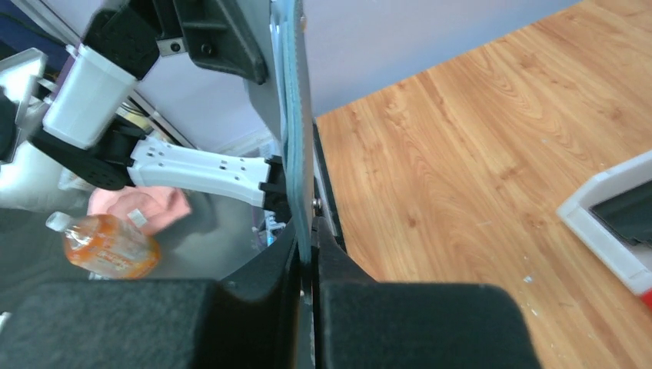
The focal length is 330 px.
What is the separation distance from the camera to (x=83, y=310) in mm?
32

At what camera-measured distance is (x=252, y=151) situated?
2.580 ft

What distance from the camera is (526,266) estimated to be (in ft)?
1.414

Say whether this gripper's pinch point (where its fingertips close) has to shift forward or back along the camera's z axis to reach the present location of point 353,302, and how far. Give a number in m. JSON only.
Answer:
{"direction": "back", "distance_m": 0.110}

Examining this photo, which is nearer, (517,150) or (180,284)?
(180,284)

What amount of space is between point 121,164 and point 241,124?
0.378m

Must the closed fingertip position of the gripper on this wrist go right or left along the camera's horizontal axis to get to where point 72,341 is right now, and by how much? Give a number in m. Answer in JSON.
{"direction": "left", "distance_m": 0.017}

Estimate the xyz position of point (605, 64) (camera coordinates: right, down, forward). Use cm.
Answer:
(48.0, -20.1, 55.7)

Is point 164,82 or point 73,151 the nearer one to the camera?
point 73,151

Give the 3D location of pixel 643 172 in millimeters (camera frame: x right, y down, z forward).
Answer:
(385, -12, 394)

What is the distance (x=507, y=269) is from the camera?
17.24 inches

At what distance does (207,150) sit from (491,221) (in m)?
0.666

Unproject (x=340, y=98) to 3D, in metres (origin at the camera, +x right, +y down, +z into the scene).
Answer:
(0.041, -0.200, 0.789)

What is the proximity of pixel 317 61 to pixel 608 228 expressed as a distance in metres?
0.571

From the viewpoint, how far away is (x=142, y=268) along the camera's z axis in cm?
66.8

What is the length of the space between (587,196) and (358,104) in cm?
46.2

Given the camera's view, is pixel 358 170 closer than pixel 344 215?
No

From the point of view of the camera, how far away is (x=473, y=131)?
0.582 m

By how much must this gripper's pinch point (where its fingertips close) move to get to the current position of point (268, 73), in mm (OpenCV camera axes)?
(-20, -72, 10)

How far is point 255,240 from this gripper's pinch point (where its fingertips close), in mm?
505

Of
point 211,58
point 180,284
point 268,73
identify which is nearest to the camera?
point 180,284

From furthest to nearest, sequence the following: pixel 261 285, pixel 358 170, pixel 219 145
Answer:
pixel 219 145 → pixel 358 170 → pixel 261 285

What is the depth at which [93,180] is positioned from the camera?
0.458 metres

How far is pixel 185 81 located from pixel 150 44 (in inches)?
16.75

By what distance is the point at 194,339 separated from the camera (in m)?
0.039

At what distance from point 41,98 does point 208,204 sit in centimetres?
35.1

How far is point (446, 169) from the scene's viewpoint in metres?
0.561
